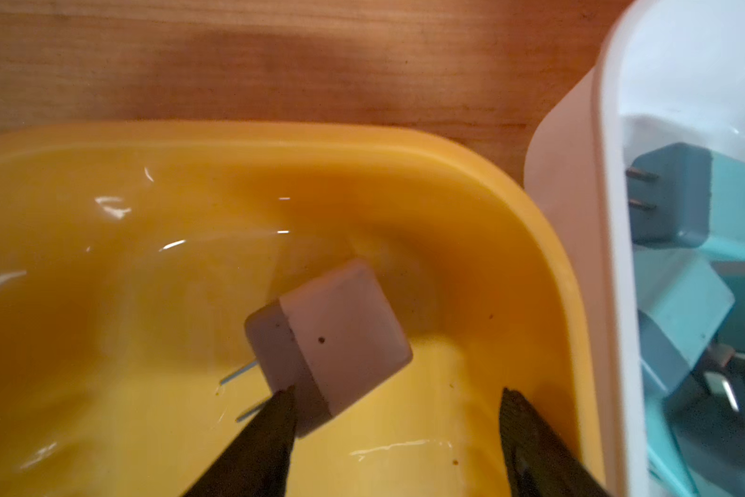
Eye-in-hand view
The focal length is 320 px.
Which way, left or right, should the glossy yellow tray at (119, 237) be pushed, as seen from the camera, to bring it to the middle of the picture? Right.
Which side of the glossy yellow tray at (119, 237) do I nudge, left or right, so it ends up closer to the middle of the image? Left.
